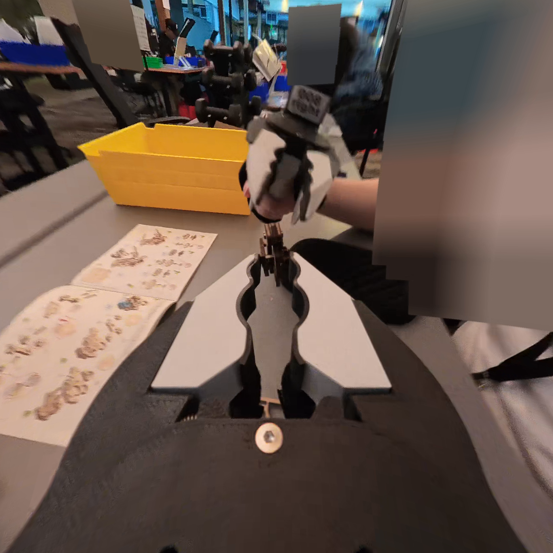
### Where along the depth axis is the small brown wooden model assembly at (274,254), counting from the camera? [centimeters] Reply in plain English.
14.3cm, roughly.

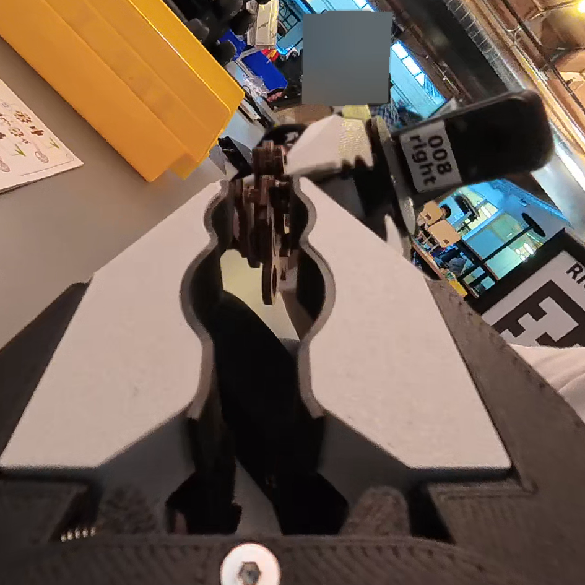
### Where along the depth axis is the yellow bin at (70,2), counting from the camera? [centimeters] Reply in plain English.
36.2cm, roughly.

